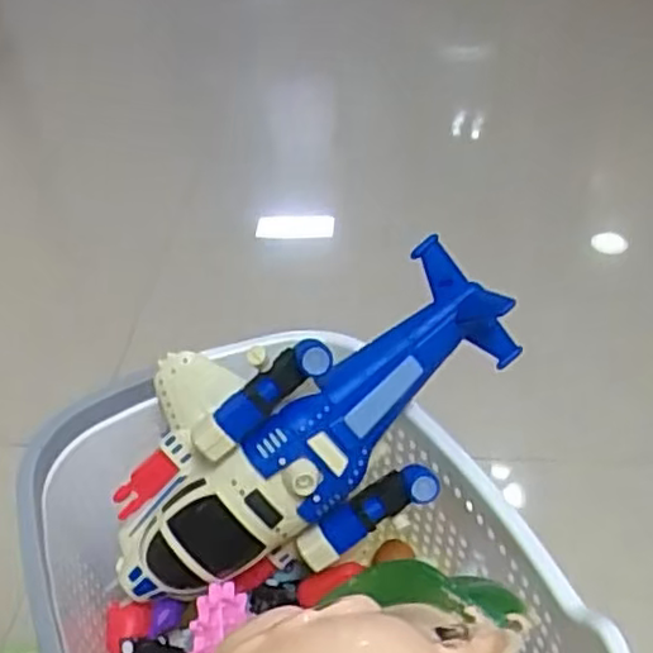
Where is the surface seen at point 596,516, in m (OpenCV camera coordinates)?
(0.294, 0.208, 0.863)

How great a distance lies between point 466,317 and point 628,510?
48.7 cm

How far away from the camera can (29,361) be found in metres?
1.19

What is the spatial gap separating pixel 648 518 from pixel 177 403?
59.7cm

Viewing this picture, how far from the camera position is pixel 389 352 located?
49.6cm

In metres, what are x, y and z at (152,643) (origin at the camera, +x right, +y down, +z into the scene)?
(-0.109, 0.198, 0.487)

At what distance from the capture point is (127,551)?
49.8 cm

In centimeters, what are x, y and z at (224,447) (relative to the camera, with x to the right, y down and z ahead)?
(-5.8, 7.0, 45.9)

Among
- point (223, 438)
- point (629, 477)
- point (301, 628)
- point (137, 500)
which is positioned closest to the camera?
point (301, 628)

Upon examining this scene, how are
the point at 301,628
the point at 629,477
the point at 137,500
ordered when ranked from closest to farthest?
the point at 301,628 → the point at 137,500 → the point at 629,477

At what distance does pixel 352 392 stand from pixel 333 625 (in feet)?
0.66

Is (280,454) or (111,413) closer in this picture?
(280,454)

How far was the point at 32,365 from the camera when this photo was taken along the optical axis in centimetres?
118.1

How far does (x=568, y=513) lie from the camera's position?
86.5 cm

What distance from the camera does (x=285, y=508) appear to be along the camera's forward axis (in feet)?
1.52

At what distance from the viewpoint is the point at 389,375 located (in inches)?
18.90

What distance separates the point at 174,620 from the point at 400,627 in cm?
25.0

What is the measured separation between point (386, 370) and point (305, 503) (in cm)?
9.3

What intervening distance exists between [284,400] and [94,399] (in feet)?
0.42

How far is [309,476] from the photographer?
45.3cm

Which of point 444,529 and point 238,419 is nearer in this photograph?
point 238,419

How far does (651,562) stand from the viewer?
2.763ft
